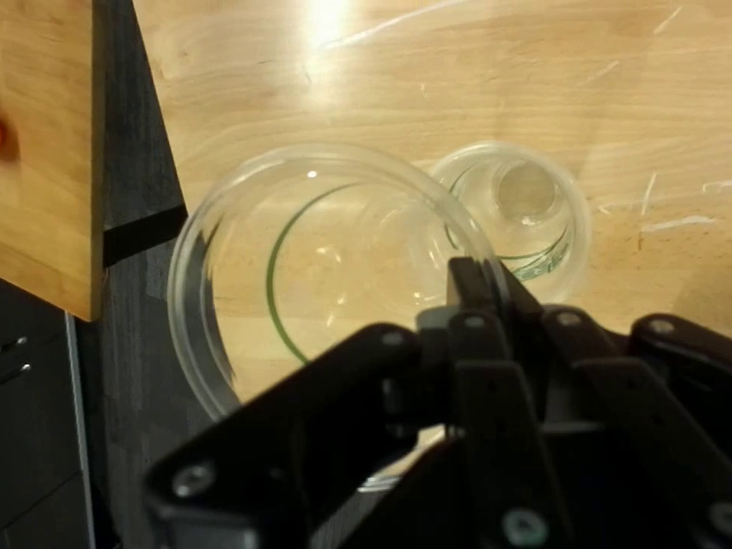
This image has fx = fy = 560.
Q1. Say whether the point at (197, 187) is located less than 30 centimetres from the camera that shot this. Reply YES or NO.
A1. NO.

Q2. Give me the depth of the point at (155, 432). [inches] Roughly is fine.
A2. 84 inches.

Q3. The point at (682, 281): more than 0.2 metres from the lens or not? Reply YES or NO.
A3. YES.

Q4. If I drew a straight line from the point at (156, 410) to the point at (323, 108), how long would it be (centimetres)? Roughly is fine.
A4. 192 centimetres.

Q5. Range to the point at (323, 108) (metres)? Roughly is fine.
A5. 0.43 metres.

